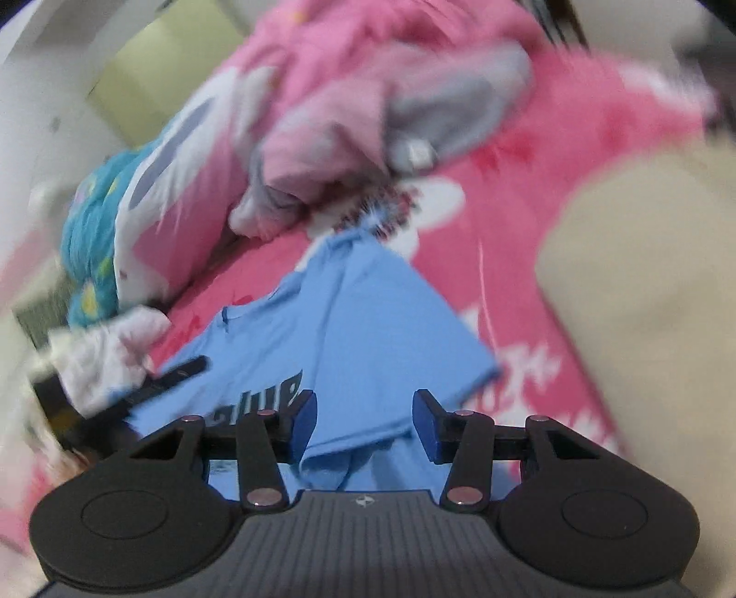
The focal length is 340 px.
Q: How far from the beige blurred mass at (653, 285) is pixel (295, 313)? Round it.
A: Around 33 centimetres, point to point.
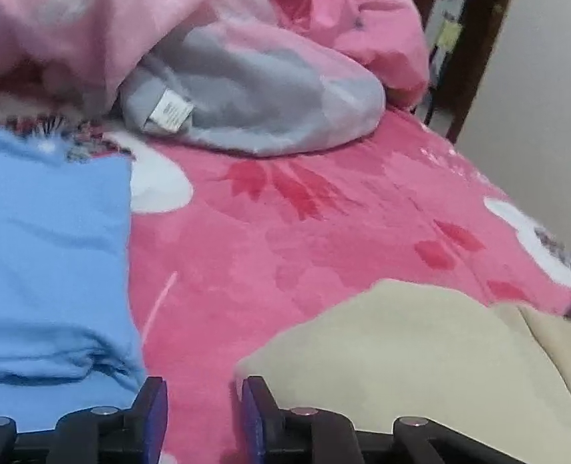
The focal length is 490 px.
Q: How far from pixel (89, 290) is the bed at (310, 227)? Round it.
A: Around 19 centimetres, point to point.
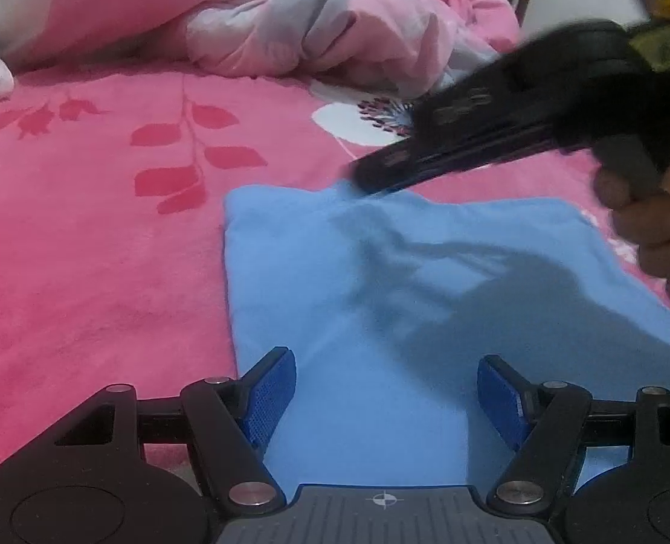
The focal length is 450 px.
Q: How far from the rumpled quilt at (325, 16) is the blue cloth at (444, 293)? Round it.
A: Around 39 centimetres, point to point.
